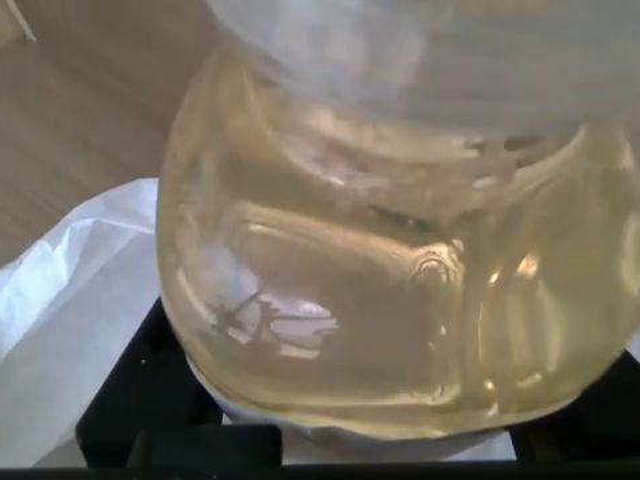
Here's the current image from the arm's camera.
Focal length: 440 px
Q: Nearer to camera: the spot at pixel x=16, y=411, or the spot at pixel x=32, y=179?
A: spot at pixel x=16, y=411
Q: Quick one: depth of the spot at pixel x=8, y=442 (centimetres)? Digits only.
A: 19.2
Q: Give me the depth of the spot at pixel x=100, y=23. [centimetres] Digits only.
A: 44.8
Q: What's the camera's distance to the spot at pixel x=27, y=238 (centimetres)? Digits only.
A: 29.6
